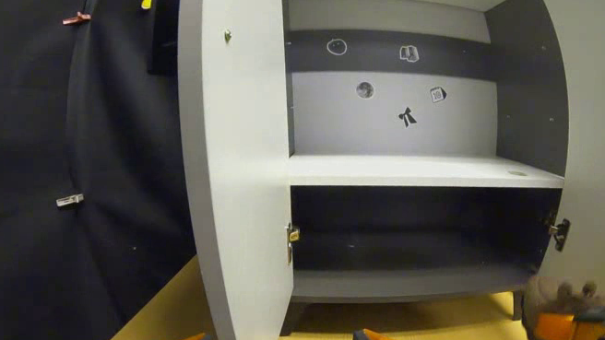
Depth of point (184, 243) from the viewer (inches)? 35.4
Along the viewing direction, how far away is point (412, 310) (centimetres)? 49.7
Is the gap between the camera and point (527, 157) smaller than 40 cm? No
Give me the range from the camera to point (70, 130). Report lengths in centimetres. 72.1
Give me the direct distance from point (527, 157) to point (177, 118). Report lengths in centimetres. 93.9
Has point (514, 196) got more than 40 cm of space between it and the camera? Yes
